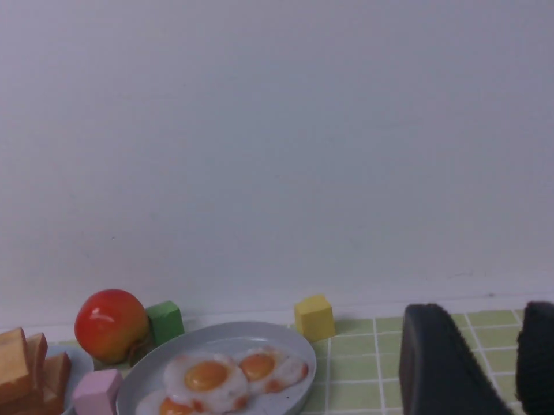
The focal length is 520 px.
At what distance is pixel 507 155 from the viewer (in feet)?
1.746

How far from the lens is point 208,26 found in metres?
0.527

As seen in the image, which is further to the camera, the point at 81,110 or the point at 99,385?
the point at 81,110

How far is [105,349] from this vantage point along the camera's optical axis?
541 millimetres

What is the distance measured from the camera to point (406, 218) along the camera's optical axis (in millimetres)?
570

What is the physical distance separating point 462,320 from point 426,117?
8.44 inches

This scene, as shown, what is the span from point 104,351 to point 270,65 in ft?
1.120

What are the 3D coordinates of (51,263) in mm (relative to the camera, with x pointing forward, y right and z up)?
(654, -282, -70)

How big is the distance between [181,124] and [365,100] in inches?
7.73

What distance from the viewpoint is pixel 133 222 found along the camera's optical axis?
0.618 metres

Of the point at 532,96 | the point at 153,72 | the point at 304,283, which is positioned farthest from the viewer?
the point at 304,283

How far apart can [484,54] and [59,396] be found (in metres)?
0.524

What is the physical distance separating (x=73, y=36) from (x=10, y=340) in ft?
1.038

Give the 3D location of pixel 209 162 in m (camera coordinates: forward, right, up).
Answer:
(0.577, -0.075, 0.049)

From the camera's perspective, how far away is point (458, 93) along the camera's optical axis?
51.8 cm

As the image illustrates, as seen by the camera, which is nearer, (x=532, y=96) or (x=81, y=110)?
(x=532, y=96)

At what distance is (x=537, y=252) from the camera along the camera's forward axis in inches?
22.12

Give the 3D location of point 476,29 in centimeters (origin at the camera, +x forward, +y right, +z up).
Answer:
(49.8, 18.7, 16.7)

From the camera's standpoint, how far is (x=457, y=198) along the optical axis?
1.818 ft

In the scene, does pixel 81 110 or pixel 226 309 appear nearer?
pixel 81 110

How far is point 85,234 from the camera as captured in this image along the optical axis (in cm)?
63.3

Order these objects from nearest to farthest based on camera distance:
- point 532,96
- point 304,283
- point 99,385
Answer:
point 99,385, point 532,96, point 304,283

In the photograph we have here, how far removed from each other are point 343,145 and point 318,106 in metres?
0.048
